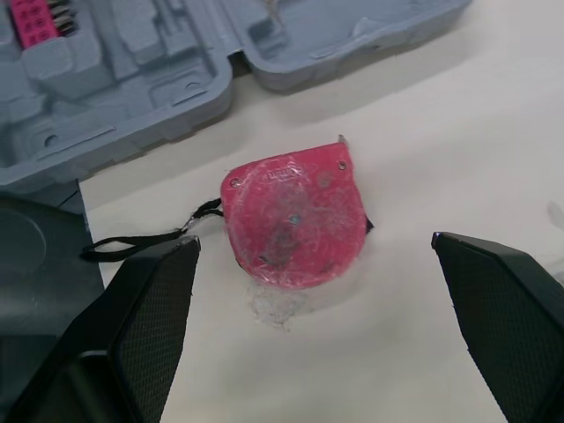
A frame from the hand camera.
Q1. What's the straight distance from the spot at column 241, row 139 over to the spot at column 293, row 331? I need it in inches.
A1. About 3.5 inches.

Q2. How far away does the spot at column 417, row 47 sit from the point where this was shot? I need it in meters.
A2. Its depth is about 0.175 meters.

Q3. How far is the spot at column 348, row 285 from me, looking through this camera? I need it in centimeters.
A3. 14.6 centimeters, roughly.

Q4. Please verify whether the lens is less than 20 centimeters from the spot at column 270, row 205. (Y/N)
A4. Y

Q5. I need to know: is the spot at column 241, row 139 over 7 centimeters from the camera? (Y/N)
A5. Y

